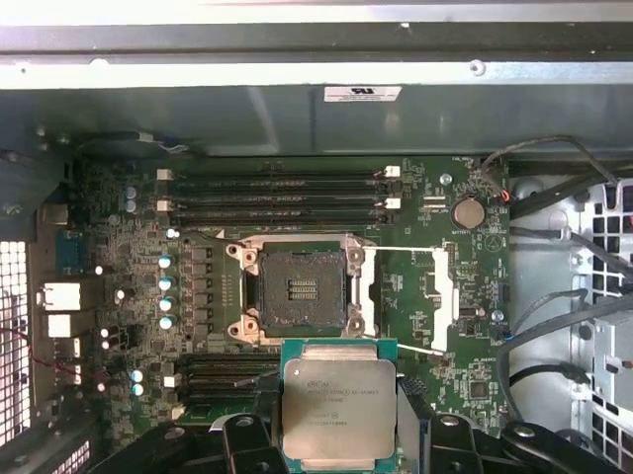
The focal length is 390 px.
Input: Does the dark square socket at (x=299, y=288) lie beyond 0.4 m of the camera?
(A) No
(B) Yes
Output: (A) No
Input: Does the cpu at (x=338, y=407) lie beyond 0.3 m of the camera?
(A) No
(B) Yes
Output: (A) No
Input: Does point (x=251, y=356) lie beyond 0.2 m of the camera?
(A) No
(B) Yes
Output: (B) Yes
Input: Does point (x=108, y=172) lie beyond 0.21 m of the camera?
(A) Yes
(B) No
Output: (A) Yes
Input: Does point (x=236, y=196) lie beyond 0.2 m of the camera?
(A) No
(B) Yes
Output: (B) Yes
Input: Does point (x=440, y=348) lie beyond 0.42 m of the camera?
(A) No
(B) Yes
Output: (A) No
Input: Camera distance of point (x=491, y=349)?
(A) 0.164 m
(B) 0.274 m
Output: (B) 0.274 m
Input: What's the camera depth reading for point (x=473, y=77)?
(A) 0.079 m
(B) 0.121 m
Output: (B) 0.121 m
